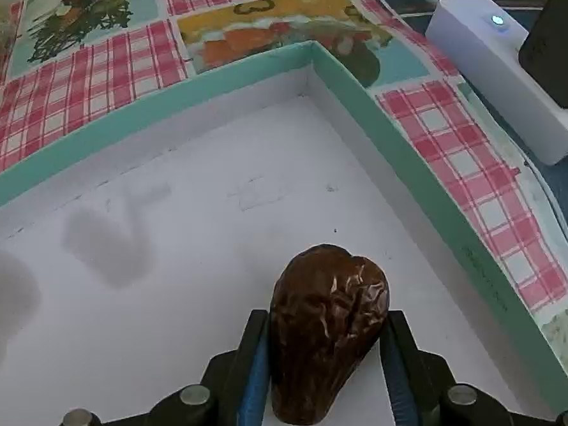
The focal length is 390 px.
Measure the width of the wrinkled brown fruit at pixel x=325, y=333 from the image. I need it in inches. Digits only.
1.1
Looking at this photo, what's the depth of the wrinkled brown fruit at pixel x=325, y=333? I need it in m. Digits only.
0.101
